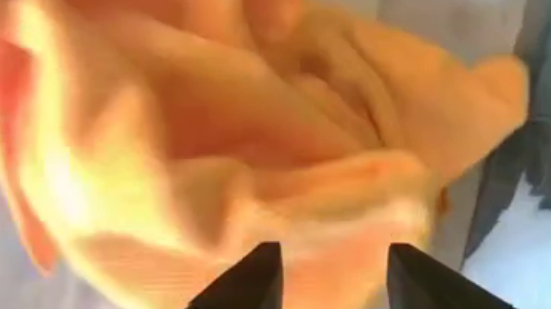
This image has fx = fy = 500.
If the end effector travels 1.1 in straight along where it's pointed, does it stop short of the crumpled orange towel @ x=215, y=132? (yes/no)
Yes
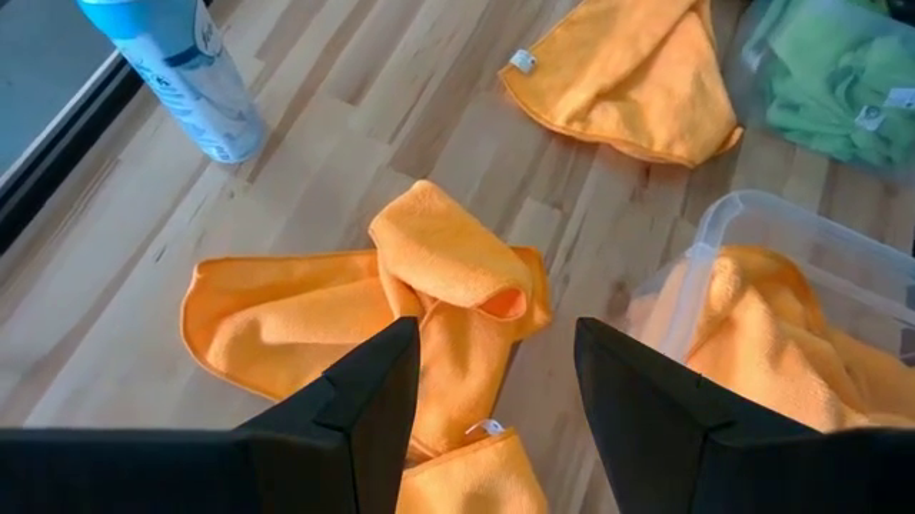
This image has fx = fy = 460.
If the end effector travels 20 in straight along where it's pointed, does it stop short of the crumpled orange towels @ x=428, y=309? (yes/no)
No
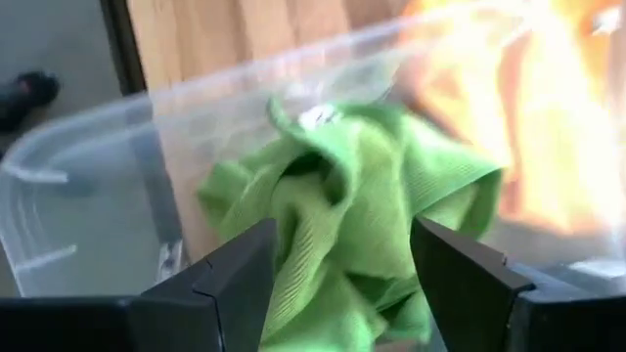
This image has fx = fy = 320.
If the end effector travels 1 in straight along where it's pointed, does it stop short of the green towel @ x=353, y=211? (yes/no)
Yes
